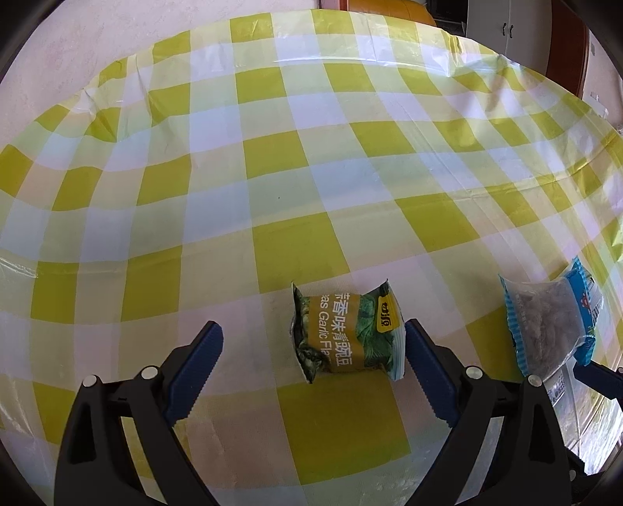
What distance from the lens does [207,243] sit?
0.164 meters

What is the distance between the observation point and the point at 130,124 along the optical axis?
0.196 meters

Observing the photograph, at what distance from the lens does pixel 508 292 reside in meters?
0.112

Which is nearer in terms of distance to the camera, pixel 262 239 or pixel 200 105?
pixel 262 239

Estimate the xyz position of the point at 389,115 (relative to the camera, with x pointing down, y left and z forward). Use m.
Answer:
(-0.167, -0.090, 0.233)

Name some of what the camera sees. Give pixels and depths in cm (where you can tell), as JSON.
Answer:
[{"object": "tablecloth", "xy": [296, 241], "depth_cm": 16.2}, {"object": "clear bag", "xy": [549, 323]}]

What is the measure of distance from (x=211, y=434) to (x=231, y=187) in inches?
7.22

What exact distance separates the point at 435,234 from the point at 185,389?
17.6 cm

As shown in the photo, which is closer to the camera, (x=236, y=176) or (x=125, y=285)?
(x=125, y=285)

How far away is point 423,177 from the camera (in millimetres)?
195

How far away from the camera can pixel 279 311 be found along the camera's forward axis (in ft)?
0.439

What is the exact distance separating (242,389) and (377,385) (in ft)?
0.229

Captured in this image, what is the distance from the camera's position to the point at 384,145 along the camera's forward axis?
0.215m

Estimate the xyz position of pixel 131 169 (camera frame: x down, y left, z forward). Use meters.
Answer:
(-0.098, 0.197, 0.192)

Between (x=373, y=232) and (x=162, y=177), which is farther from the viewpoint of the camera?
(x=162, y=177)

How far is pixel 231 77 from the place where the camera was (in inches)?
8.54

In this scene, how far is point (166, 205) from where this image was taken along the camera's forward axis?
18.3cm

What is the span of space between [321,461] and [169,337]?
4.44 inches
